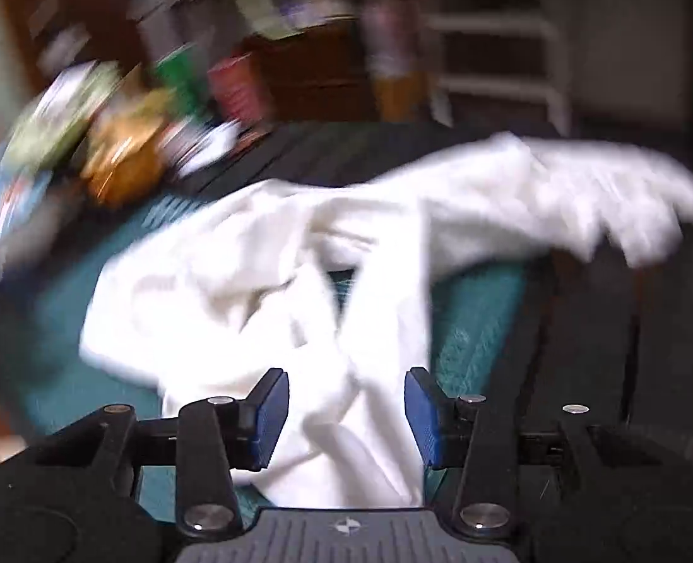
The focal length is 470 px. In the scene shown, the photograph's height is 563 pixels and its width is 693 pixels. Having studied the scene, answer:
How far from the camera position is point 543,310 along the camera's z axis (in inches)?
10.21

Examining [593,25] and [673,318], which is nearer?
[673,318]

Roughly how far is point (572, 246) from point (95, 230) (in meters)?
0.37

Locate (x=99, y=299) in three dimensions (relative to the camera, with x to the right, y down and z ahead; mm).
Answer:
(-170, 13, 292)

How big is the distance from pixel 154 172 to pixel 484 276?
0.986 feet

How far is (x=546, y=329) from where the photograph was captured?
9.89 inches

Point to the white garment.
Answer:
(349, 284)

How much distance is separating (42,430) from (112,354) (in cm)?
6.8

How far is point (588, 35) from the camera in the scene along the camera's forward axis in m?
1.08

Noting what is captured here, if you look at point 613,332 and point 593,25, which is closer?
point 613,332

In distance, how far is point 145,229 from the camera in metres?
0.35

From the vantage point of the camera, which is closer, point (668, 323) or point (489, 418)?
point (489, 418)

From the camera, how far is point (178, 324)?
0.27 metres

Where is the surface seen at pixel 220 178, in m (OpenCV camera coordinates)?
(-0.108, -0.088, 0.388)

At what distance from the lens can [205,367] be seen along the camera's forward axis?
0.24 m

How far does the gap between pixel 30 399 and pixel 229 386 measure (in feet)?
0.49

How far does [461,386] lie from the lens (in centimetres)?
23.3

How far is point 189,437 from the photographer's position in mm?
79
